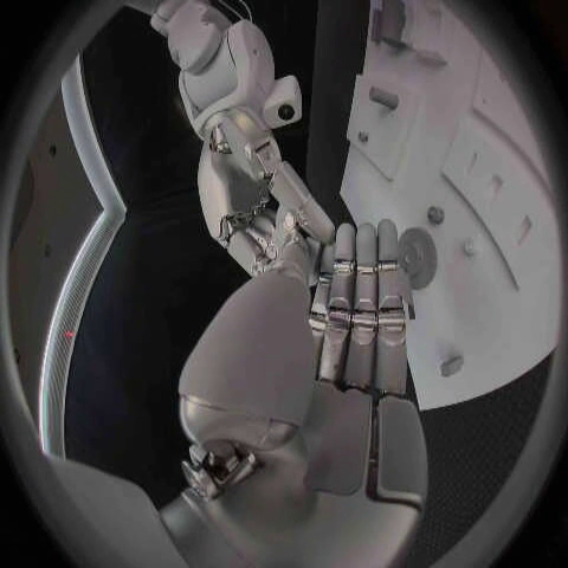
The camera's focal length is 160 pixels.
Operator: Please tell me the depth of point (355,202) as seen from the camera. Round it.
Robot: About 31 cm.
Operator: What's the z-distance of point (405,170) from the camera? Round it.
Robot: About 16 cm.
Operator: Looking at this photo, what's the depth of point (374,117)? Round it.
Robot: About 17 cm.
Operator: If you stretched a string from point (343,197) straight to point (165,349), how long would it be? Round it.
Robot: About 89 cm.
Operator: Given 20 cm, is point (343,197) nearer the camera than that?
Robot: Nope.
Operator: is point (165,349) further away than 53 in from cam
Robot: Nope.
